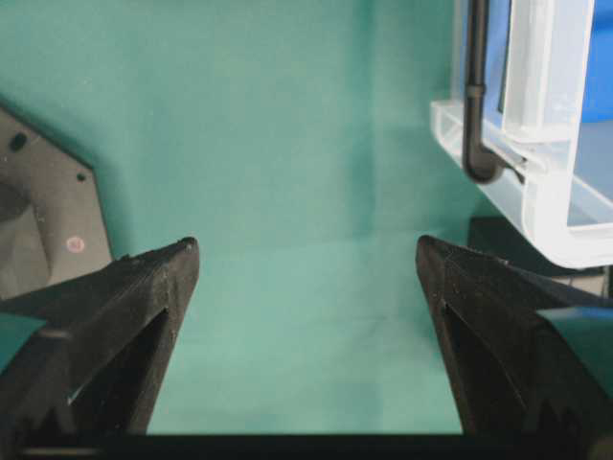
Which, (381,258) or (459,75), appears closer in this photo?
(459,75)

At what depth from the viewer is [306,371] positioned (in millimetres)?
471

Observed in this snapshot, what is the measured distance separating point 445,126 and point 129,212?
0.683ft

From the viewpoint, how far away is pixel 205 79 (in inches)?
14.43

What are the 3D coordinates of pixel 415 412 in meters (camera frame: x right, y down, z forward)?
(0.097, 0.154, 0.501)

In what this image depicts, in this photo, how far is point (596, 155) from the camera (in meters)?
0.346

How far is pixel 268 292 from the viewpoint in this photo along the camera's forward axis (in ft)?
1.431

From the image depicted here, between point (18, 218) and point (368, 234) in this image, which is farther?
point (368, 234)

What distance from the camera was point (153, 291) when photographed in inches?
5.12

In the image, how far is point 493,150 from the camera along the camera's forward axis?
0.292m

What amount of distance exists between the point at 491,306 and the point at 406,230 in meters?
0.319

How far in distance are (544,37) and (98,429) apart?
0.652 feet

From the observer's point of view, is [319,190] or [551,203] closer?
[551,203]

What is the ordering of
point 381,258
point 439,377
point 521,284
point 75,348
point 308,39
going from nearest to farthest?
point 75,348 < point 521,284 < point 308,39 < point 381,258 < point 439,377

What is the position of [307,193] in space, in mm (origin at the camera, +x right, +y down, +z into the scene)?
(7, -21, 406)

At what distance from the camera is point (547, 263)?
1.221 ft

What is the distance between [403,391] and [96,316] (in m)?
0.424

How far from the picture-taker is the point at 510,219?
0.950 ft

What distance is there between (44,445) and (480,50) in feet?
0.854

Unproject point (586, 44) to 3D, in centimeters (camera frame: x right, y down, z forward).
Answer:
(10.8, -6.7, 22.5)

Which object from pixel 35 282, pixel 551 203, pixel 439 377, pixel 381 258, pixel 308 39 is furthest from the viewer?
pixel 439 377

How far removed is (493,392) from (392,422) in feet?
1.306

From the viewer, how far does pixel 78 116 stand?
1.205 ft
